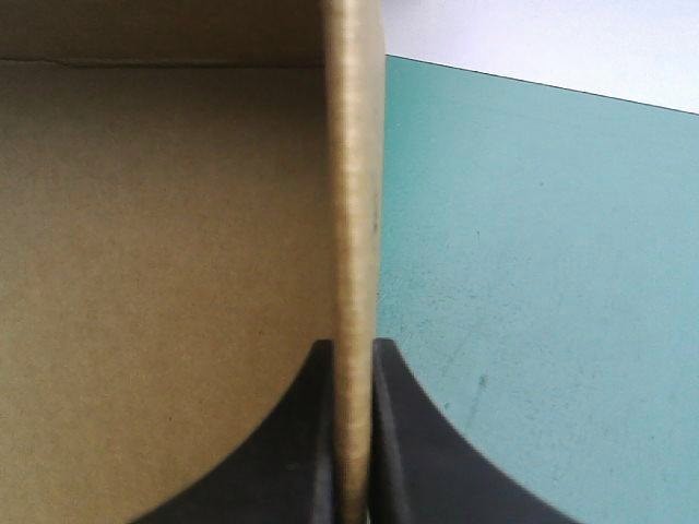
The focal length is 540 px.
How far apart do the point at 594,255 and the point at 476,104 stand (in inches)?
8.53

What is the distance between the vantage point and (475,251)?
0.521 metres

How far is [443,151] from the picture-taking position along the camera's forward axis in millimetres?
586

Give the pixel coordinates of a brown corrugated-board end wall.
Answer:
[354,165]

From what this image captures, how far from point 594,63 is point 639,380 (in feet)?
1.175

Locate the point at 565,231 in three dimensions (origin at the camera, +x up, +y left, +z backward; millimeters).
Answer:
(5, -210, -524)

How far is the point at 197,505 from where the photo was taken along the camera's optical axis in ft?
0.202

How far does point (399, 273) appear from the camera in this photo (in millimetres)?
515

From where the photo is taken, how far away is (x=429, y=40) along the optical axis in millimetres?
667

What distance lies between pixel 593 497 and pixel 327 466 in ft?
1.371

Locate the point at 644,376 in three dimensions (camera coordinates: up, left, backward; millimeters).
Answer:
(-115, -245, -451)

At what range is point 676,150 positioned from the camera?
56.3cm

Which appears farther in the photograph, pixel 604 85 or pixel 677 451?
pixel 604 85

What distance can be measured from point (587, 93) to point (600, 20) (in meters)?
0.086

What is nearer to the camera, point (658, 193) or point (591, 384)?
point (591, 384)

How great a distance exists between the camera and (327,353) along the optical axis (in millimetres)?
109

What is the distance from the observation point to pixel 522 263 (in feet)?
1.676

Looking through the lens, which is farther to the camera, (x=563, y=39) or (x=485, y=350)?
(x=563, y=39)
